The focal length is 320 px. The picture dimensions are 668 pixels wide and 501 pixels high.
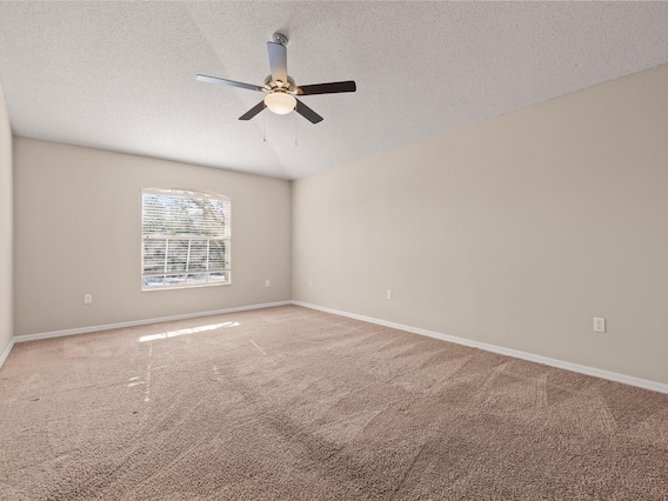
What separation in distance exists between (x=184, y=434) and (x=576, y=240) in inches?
137

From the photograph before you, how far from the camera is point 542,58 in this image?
2617 mm

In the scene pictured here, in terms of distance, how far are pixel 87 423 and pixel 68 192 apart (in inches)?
139

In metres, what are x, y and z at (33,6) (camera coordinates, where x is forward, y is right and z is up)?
(2.40, -2.16, 1.76)

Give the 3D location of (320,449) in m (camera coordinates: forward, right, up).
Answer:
(1.77, -0.07, -1.10)

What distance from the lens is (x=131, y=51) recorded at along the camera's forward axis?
2.86 meters

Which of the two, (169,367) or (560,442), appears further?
(169,367)

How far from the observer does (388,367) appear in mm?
3013

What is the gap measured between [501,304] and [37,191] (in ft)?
18.9

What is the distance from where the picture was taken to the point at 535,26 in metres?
2.37

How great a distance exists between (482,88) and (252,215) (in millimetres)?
4296

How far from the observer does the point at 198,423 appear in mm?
2070

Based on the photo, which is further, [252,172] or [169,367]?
[252,172]

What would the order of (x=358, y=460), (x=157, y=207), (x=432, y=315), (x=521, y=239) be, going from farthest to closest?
(x=157, y=207)
(x=432, y=315)
(x=521, y=239)
(x=358, y=460)

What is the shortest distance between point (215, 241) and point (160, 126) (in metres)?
2.16

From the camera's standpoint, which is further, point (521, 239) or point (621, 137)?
point (521, 239)

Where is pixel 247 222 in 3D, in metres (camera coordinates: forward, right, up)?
(5.99, -1.58, 0.51)

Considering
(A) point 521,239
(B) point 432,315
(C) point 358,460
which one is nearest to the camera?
(C) point 358,460

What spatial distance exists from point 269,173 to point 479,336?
175 inches

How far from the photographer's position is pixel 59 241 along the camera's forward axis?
14.2 ft

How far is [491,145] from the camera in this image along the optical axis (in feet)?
11.5

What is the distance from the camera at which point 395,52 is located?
2776 millimetres

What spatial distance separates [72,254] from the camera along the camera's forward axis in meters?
4.40
